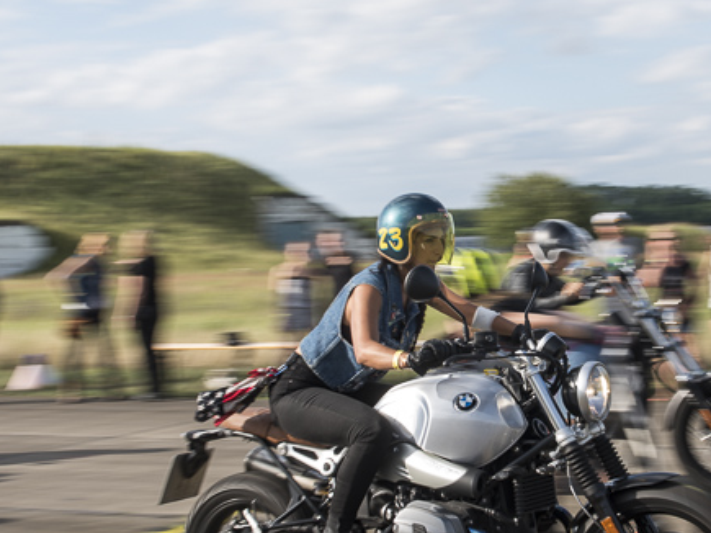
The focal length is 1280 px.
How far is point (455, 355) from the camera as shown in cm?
457

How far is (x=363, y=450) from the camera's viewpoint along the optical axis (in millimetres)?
4778

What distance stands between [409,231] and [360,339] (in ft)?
1.49

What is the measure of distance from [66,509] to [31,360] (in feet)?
31.9

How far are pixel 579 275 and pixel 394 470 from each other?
3.24 meters

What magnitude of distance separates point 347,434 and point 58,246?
72136 mm

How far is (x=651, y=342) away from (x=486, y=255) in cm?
123

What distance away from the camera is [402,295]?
522 centimetres

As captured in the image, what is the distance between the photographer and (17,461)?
446 inches

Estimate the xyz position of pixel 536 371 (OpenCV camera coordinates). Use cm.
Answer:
(65, 38, 456)

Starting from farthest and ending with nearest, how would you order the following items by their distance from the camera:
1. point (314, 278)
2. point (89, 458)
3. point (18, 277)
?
point (18, 277) > point (314, 278) > point (89, 458)

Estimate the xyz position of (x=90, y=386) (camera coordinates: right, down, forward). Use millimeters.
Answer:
(-3575, 1643, 17790)

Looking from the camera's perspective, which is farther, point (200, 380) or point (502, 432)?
point (200, 380)

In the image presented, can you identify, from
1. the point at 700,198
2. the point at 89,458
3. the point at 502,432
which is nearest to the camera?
the point at 502,432

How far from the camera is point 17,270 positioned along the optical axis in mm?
69548

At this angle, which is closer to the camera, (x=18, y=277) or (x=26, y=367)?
(x=26, y=367)

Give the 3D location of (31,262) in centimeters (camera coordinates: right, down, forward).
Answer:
(-1727, -16, 7091)

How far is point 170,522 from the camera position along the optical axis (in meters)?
8.14

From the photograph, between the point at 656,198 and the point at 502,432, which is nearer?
the point at 502,432

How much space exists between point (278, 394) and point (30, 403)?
38.4 feet

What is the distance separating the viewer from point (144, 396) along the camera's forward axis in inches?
631

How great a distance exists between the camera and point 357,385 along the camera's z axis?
5.24 m

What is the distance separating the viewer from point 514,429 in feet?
15.0
